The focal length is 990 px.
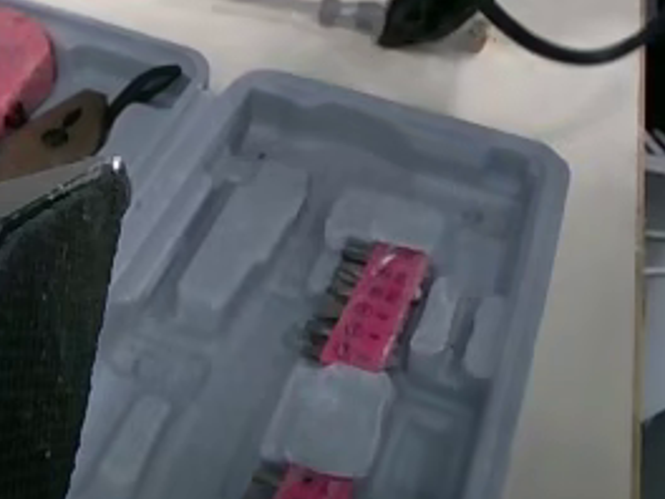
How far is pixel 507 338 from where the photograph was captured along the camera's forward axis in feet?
0.923

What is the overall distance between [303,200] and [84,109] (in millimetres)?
80

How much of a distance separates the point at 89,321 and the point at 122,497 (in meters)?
0.160

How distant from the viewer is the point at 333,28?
39.5 centimetres

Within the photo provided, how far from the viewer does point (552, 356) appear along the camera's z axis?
296mm

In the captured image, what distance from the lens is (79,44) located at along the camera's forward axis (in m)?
0.353

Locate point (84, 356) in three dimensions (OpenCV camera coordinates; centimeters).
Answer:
(-2.2, 1.0, 9.3)

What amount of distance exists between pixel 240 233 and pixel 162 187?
0.093 ft

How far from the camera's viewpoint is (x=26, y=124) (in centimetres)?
32.3

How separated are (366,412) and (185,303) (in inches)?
2.35

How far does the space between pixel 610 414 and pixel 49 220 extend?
232mm

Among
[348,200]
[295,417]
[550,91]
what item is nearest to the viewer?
[295,417]

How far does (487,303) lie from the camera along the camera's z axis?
29.1 cm

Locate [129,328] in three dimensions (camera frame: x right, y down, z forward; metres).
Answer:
(-0.054, 0.021, 0.275)

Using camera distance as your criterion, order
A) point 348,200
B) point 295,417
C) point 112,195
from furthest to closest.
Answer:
point 348,200
point 295,417
point 112,195

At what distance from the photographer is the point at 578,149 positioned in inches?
14.17

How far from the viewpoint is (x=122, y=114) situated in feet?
1.080

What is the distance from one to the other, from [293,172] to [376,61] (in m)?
0.085

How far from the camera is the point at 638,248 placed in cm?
33.2

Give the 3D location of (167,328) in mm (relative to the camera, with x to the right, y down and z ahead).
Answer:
(-44, 21, 276)

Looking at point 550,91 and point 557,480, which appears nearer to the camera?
point 557,480
